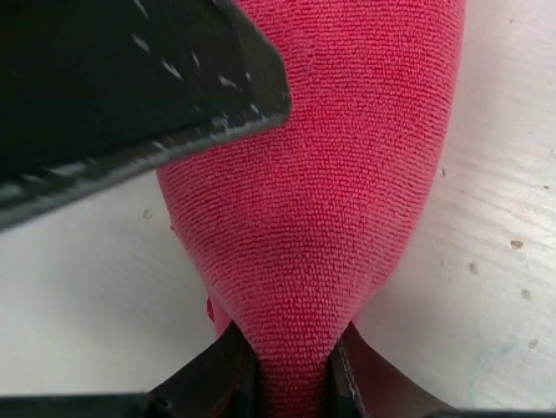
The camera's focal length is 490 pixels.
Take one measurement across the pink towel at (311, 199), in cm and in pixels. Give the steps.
Actual span ~ 6.6 cm
Endpoints: (158, 175), (418, 217)
Span in pixels = sqrt((418 - 158)**2 + (217 - 175)**2) = 263 px
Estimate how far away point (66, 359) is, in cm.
20.2
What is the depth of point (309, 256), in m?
0.108
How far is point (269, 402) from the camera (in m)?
0.077
